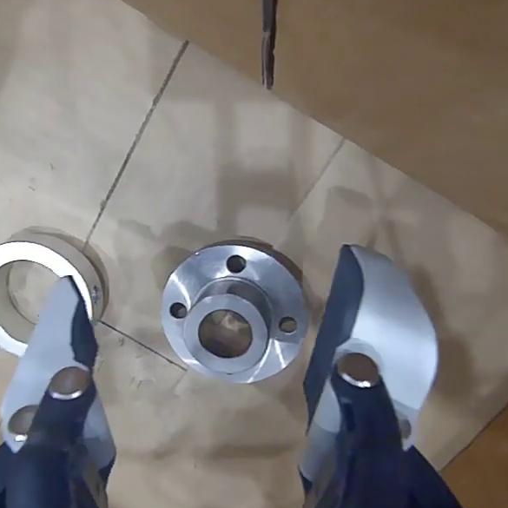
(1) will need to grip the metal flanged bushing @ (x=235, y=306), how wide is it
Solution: 6 cm
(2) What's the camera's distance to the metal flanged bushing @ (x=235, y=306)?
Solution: 15 cm
